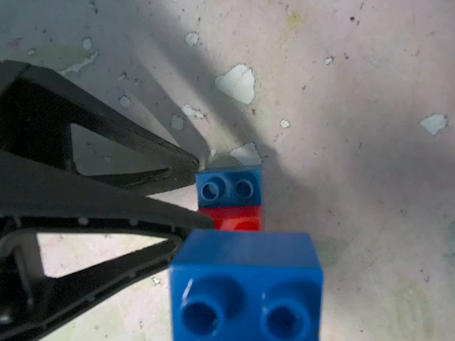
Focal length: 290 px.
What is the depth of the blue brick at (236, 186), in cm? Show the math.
True size ≈ 3.1 cm
Opposite edges: (196, 188), (260, 186)
Size in pixels = √((260 - 196)² + (188 - 186)²) = 64 px
Distance = focal length · true size / size in pixels = 290 · 3.1 / 64 = 14.0 cm
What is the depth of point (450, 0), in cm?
14.0
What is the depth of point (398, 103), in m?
0.149
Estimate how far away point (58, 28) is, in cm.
16.0
